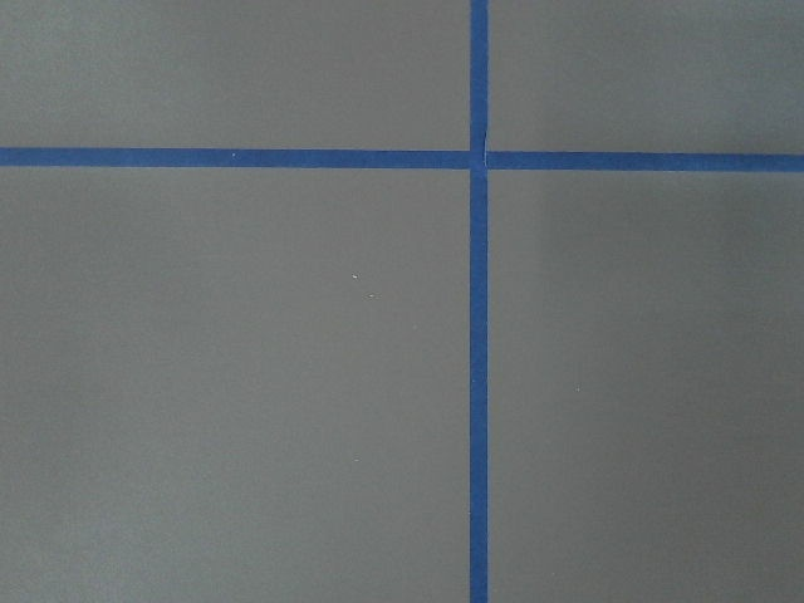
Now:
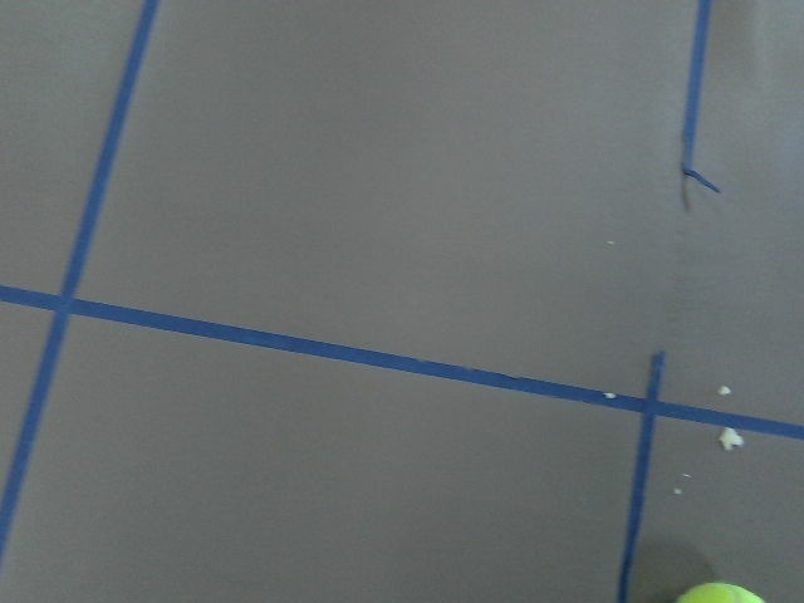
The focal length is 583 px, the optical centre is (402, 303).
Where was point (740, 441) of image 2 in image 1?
out of view
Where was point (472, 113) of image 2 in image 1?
out of view
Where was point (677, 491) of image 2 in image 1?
out of view
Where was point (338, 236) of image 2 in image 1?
[764, 26]
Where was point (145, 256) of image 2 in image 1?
[546, 90]
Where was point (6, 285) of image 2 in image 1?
[398, 152]
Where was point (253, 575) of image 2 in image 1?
[737, 434]
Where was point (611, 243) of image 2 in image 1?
out of view
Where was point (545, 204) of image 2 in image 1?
out of view
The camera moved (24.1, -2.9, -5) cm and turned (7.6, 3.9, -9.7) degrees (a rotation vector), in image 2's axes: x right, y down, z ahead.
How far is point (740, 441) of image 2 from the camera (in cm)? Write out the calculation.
In image 1: out of view, so can't triangulate
Depth ≈ 41.5 cm
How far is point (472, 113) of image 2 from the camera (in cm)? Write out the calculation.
In image 1: out of view, so can't triangulate
Depth ≈ 42.1 cm
